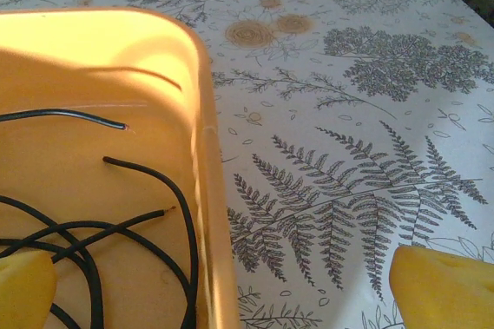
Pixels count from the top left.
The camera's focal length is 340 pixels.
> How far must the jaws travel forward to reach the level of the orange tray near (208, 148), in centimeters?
3.6
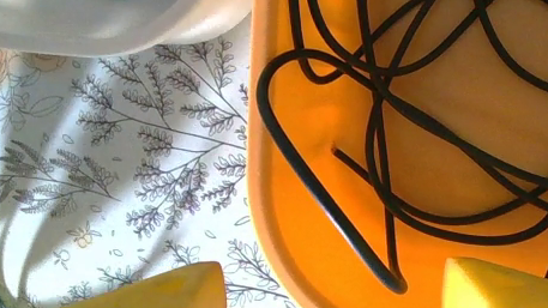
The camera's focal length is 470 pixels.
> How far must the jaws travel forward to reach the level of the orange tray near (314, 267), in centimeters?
3.8
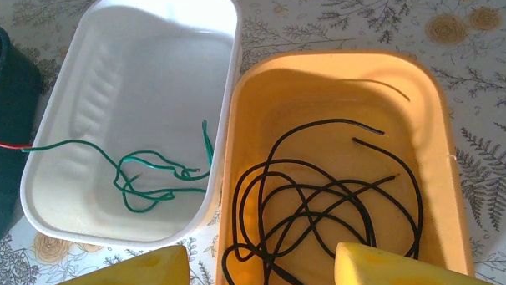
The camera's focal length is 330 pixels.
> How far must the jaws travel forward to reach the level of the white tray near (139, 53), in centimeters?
30.8
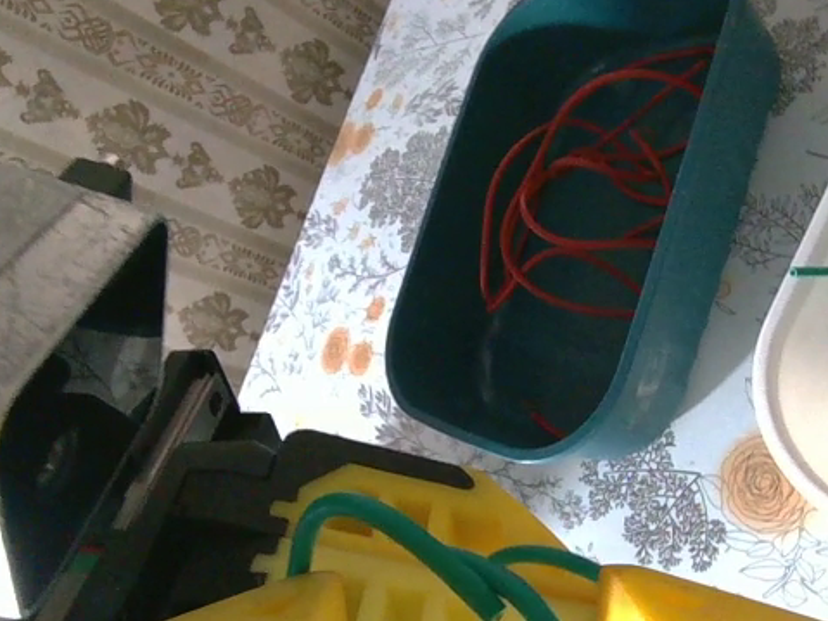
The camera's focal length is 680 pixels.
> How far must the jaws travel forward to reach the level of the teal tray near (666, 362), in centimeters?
17.7
